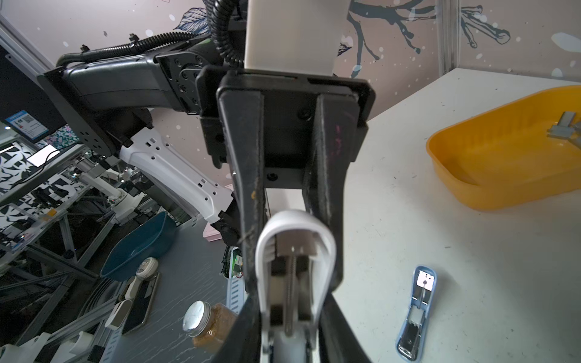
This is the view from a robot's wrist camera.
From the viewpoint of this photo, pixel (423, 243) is 34.1 centimetres away.
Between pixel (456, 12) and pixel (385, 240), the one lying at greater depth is pixel (456, 12).
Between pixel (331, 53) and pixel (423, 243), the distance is 34.9 centimetres.
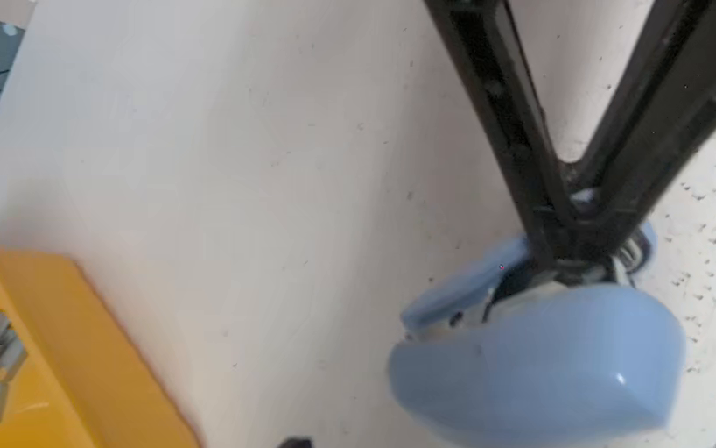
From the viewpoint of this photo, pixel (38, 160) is 51.3 centimetres away.
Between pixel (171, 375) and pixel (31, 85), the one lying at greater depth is pixel (31, 85).
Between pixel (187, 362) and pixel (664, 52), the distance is 34.2 centimetres.
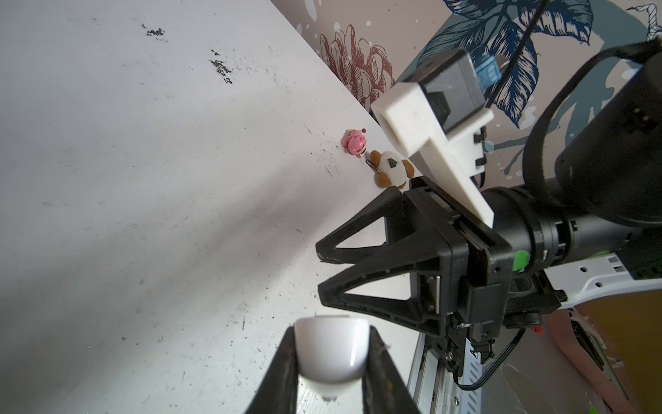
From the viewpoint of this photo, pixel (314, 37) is 61.6 centimetres away.
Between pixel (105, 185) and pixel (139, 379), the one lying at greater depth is pixel (105, 185).
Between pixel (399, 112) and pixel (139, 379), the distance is 25.4 centimetres.
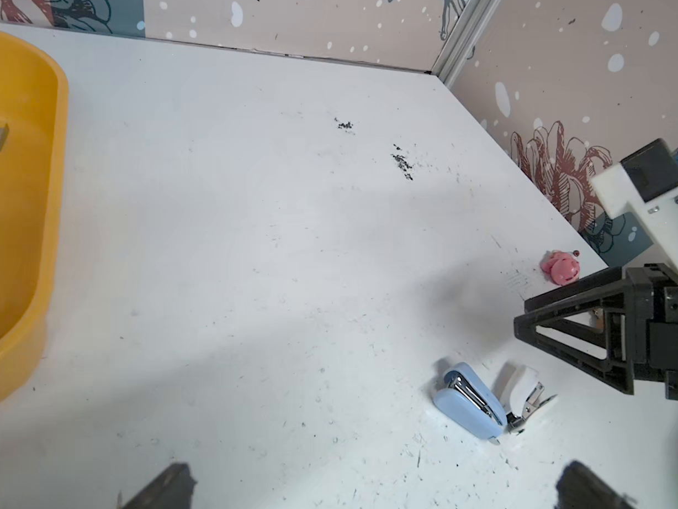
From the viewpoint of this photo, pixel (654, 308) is 21.8 centimetres away.
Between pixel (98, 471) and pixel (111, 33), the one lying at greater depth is pixel (111, 33).
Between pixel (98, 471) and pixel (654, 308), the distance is 33.6 centimetres.
